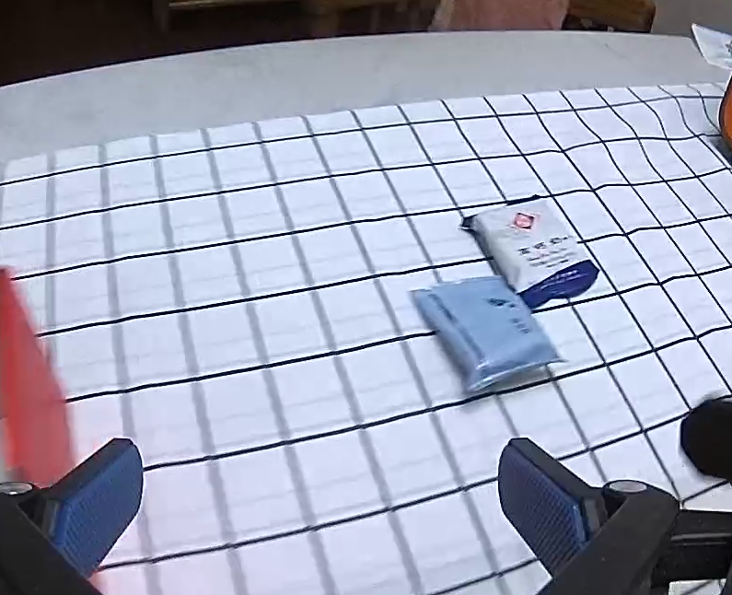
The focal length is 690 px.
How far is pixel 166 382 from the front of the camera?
34.6cm

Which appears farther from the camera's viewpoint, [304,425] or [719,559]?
[304,425]

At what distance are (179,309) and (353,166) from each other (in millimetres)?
168

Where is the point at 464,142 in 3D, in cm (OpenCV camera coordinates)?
(7.5, -11.6, 50.7)

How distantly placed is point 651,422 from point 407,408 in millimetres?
141

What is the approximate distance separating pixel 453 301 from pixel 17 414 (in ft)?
0.821

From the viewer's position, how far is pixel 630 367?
38.6 cm

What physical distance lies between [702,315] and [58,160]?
1.499 feet

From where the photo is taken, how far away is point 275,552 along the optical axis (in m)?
0.295

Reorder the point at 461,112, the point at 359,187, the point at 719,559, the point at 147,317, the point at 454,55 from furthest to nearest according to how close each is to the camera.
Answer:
the point at 454,55
the point at 461,112
the point at 359,187
the point at 147,317
the point at 719,559

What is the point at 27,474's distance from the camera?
0.200 m

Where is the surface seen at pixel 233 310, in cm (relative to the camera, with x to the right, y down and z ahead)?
(-7.4, 0.8, 38.2)

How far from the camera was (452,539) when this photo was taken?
0.308 metres

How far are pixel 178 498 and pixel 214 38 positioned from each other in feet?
5.974

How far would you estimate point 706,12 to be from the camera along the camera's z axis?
102.2 cm

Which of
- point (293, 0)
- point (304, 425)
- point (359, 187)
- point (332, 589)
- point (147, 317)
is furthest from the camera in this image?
point (293, 0)

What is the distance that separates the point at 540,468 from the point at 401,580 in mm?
196

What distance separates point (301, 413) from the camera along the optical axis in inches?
13.57

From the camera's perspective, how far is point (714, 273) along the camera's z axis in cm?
44.9

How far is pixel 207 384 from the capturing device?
1.146ft

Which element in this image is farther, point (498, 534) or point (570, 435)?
point (570, 435)

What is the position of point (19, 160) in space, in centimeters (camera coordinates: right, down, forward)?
(-24.9, -9.9, 44.7)

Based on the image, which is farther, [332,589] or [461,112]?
[461,112]
